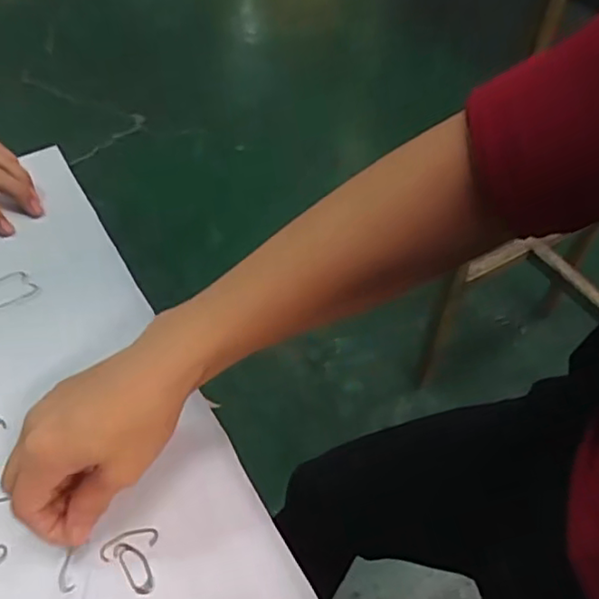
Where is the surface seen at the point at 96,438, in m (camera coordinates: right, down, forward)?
(-0.101, 0.069, 0.294)

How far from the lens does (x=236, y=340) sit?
1.053 feet

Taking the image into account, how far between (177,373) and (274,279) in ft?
0.234

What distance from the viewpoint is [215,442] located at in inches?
14.97

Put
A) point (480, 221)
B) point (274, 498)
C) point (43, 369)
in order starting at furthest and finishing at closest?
1. point (274, 498)
2. point (43, 369)
3. point (480, 221)

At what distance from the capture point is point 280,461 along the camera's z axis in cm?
130.5

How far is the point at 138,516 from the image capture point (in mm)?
350

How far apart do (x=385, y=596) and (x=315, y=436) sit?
1.186 ft

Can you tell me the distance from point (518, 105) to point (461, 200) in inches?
2.01

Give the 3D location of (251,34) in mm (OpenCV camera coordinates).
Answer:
(-210, -1104, 2644)

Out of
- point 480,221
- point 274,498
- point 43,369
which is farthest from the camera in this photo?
point 274,498

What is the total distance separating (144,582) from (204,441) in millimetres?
89

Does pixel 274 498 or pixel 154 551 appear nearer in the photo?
pixel 154 551

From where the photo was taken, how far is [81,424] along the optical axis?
0.294 meters

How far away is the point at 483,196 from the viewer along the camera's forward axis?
0.324m

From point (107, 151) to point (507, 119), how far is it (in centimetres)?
171.8

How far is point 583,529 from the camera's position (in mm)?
354

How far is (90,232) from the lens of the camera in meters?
0.497

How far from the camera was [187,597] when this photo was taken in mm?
324

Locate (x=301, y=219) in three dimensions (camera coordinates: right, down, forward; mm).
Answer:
(1, -43, 342)

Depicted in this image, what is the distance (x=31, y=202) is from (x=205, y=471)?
0.285 m

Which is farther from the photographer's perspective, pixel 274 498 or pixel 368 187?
pixel 274 498
